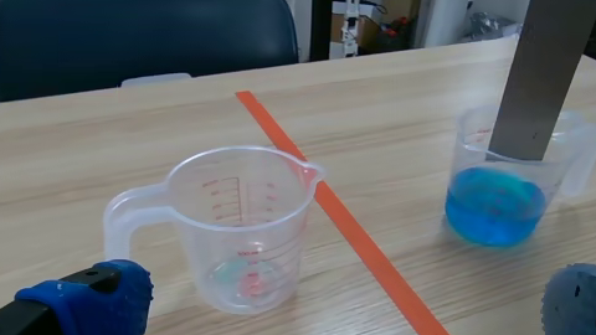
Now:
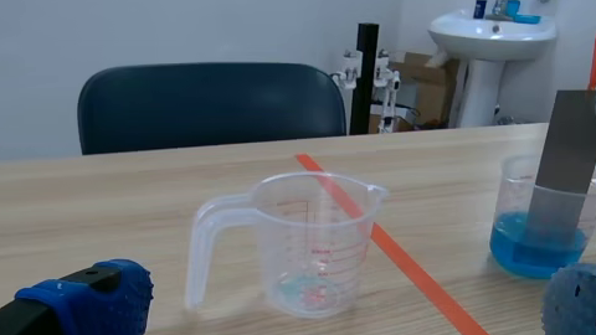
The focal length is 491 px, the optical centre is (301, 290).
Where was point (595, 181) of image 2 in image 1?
[556, 135]
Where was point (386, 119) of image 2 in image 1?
[350, 20]
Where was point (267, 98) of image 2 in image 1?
[205, 18]
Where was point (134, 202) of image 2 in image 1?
[52, 167]
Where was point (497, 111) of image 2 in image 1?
[470, 4]
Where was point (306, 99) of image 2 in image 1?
[249, 18]
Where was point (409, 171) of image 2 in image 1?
[362, 110]
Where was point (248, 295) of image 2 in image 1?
[180, 286]
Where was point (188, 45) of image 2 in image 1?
out of view
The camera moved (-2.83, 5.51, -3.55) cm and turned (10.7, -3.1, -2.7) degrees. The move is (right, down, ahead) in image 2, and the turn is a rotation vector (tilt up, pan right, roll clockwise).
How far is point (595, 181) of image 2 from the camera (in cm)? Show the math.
In image 1: (556, 135)
Lens distortion: small
Corrected for the turn = (556, 135) rotated by (-10.7, 3.1, 2.7) degrees = (585, 241)
Parallax in y = 241 - 181 = 60 px
Pixels from centre = 241 - 290 = -49 px
Depth = (focal length · move down - pixels from centre · move ahead) / parallax = (491 · 5.51 - (-49) · (-3.55)) / 60 = (2705.41 - 173.95) / 60 = 2531.46 / 60 = 42.2 cm
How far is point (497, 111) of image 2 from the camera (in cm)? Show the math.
In image 1: (470, 4)
Lens distortion: small
Corrected for the turn = (470, 4) rotated by (-10.7, 3.1, 2.7) degrees = (495, 120)
Parallax in y = 120 - 111 = 9 px, too small to triangulate
Estimated depth ≈ 268.8 cm
